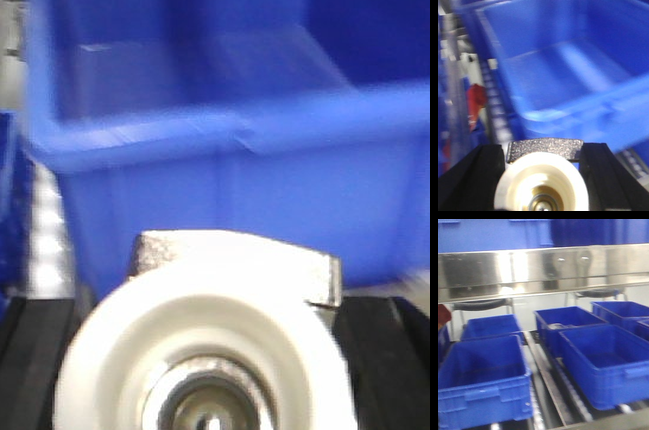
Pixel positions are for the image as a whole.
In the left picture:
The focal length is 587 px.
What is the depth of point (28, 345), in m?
0.097
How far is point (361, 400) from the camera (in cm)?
9.1
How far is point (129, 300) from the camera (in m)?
0.098
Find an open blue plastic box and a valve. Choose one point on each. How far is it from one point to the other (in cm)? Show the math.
Open blue plastic box: at (325, 186), depth ≈ 36.4 cm
Valve: at (207, 390), depth ≈ 9.7 cm
Difference in the image plane ≈ 8.0 cm
Depth difference = 36.4 - 9.7 = 26.7 cm
Total distance = √(difference in the image plane² + depth difference²) = √(8.0² + 26.7²) = 27.9 cm
